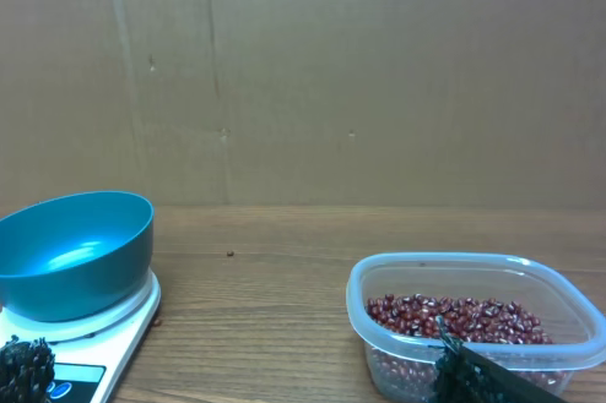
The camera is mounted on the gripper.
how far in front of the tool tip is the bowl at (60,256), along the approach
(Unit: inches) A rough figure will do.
12 inches.
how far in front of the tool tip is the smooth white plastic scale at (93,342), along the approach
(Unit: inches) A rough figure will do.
8 inches.
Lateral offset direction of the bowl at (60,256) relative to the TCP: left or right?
Left.
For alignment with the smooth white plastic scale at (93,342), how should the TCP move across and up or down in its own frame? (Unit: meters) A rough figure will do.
0.13 meters to the left, 0.17 meters down.
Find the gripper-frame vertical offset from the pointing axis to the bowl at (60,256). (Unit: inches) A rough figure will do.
6 inches down.
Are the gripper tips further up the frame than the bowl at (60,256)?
No.
